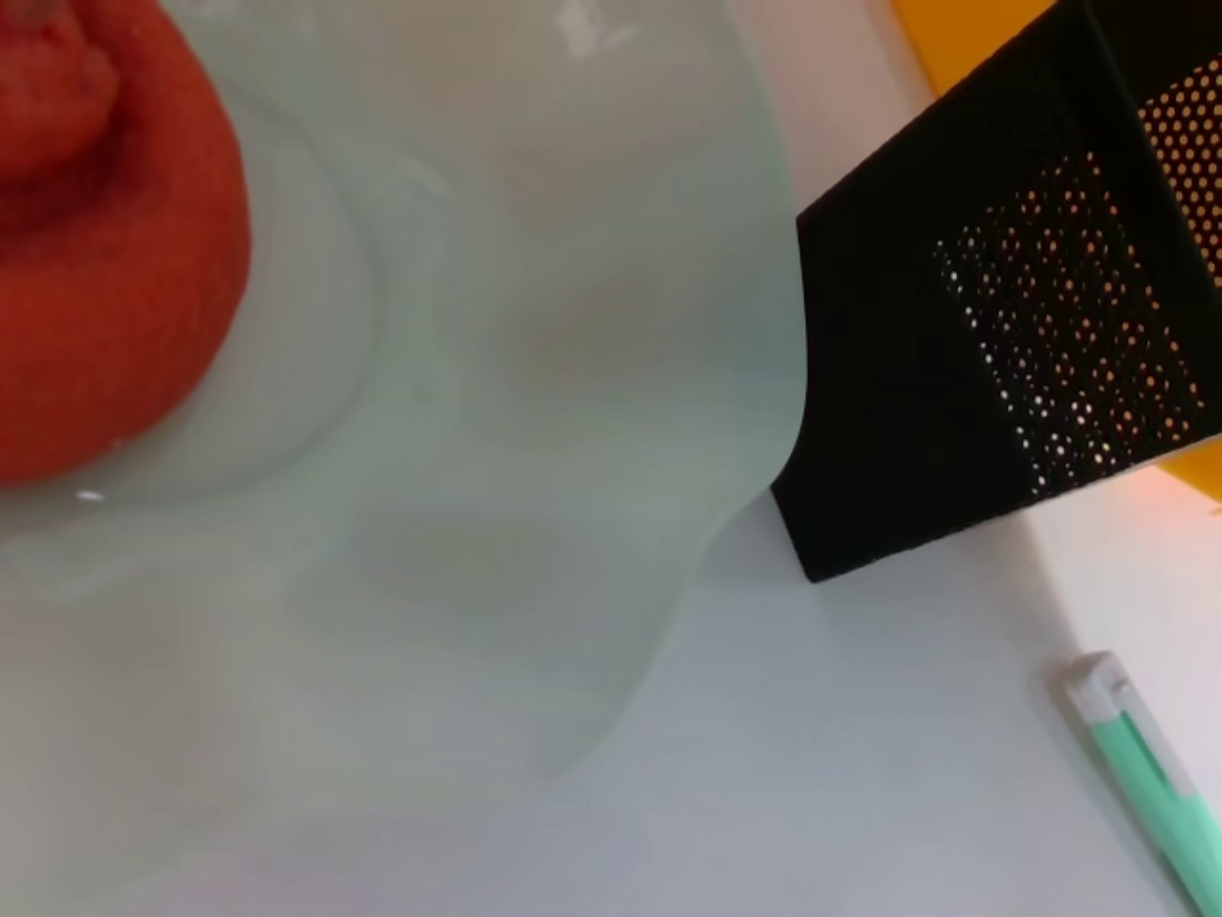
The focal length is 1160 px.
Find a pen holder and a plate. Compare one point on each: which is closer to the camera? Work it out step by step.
Pen holder: at (993, 325), depth ≈ 20.2 cm
Plate: at (535, 383), depth ≈ 23.2 cm
Compare the depths: 20.2 < 23.2
Answer: pen holder
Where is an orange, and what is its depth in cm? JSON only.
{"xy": [96, 249], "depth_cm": 16.2}
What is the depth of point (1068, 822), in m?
0.27
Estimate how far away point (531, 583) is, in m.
0.22
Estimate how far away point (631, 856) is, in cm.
21.7
